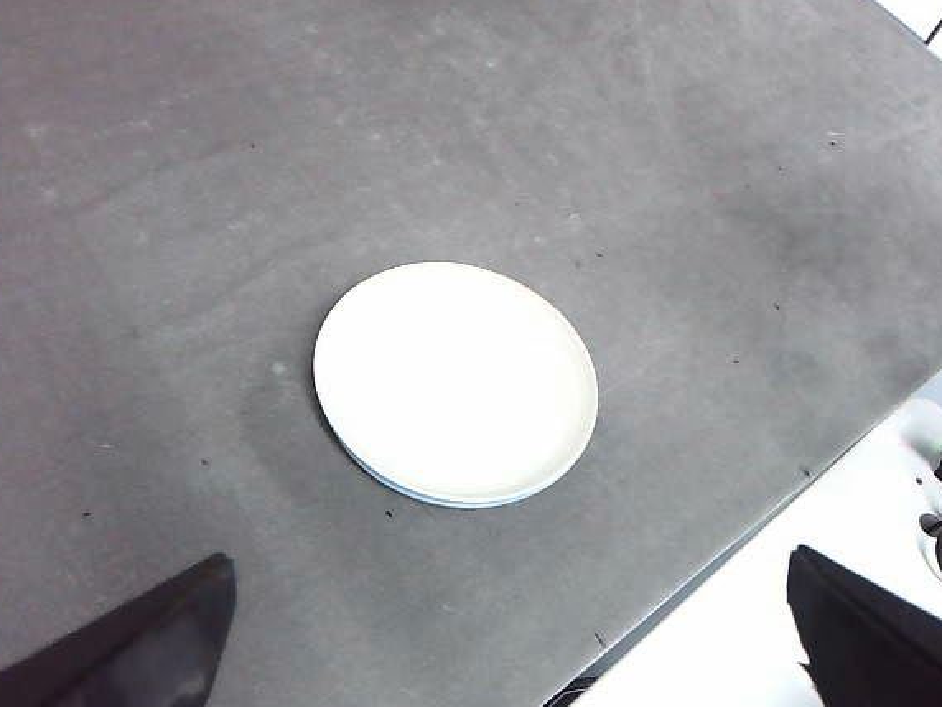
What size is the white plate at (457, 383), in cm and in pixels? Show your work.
Real size: about 20.7 cm
Edges: (321, 331), (589, 438)
Size in pixels = sqrt((589 - 321)^2 + (438 - 331)^2) = 289 px
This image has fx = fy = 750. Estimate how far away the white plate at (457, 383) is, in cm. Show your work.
Distance = focal length * real size / size in pixels = 750 * 20.7 / 289 = 53.7 cm
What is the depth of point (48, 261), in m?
0.54
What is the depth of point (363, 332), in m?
0.55
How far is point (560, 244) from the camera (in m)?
0.65
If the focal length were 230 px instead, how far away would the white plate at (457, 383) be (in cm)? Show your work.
Distance = focal length * real size / size in pixels = 230 * 20.7 / 289 = 16.5 cm
